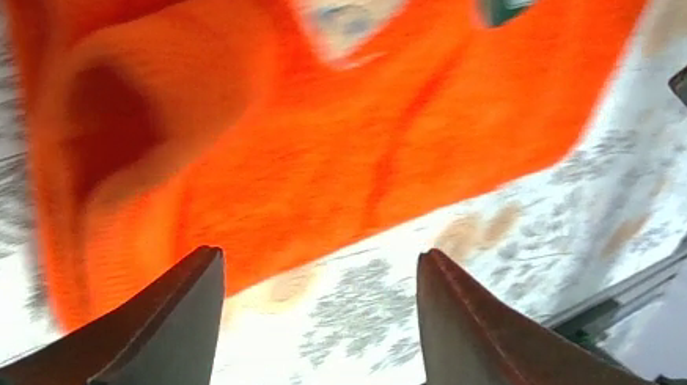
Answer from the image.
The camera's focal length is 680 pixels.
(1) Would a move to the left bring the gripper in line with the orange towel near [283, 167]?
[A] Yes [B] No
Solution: A
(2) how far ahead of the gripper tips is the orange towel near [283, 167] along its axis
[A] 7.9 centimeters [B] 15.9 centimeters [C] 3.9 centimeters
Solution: C
